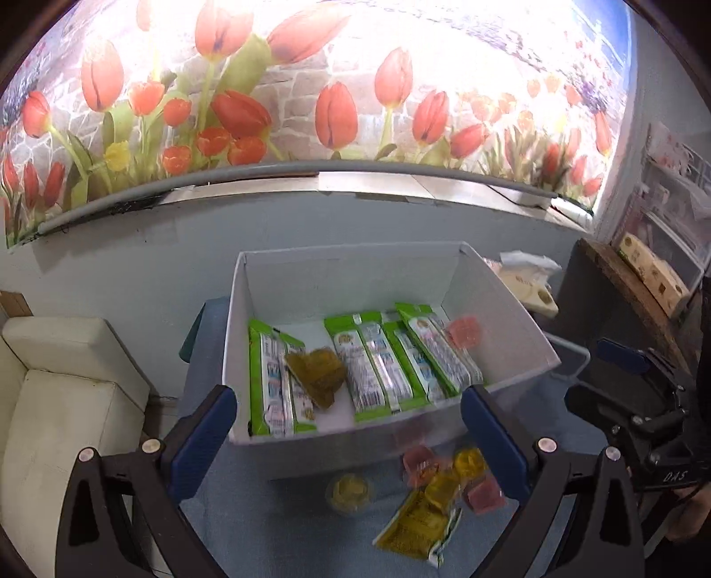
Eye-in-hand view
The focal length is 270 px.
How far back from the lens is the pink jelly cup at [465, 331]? around 31.9 centimeters
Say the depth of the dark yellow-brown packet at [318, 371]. around 27.2 centimeters
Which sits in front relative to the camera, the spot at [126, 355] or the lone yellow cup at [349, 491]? the lone yellow cup at [349, 491]
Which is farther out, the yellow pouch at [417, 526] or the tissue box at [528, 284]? the tissue box
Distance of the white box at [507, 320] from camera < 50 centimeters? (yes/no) yes
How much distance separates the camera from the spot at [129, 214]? around 34.6 centimeters
